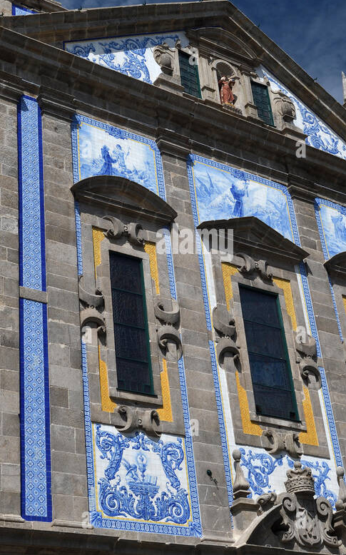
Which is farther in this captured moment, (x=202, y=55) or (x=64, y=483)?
(x=202, y=55)

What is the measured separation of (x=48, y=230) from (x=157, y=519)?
234 inches

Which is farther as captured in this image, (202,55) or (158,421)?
(202,55)

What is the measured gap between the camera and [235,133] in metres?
23.7

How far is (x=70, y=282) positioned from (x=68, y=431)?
10.1ft

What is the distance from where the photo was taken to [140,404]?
18.4 meters

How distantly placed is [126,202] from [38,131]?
7.80ft

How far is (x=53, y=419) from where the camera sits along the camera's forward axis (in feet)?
55.7

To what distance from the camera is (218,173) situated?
2304 centimetres

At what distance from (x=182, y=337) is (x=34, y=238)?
144 inches

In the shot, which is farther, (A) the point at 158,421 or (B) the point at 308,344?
(B) the point at 308,344

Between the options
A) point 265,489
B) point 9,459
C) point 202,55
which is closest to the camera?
point 9,459

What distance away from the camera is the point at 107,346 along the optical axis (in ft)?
60.8

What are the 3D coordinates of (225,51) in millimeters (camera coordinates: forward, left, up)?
(25607, -1382, 6009)

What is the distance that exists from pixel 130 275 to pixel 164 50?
6.86 m

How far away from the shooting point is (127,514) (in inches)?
669

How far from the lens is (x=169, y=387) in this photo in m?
19.0

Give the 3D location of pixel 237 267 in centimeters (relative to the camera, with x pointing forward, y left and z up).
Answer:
(2185, -145, 22)

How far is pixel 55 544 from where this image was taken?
51.2 feet

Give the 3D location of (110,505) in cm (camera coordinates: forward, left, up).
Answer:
(1685, 109, -396)

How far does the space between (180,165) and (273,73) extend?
20.0 feet

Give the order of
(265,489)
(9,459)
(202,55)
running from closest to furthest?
(9,459) → (265,489) → (202,55)

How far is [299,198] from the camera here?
2452cm
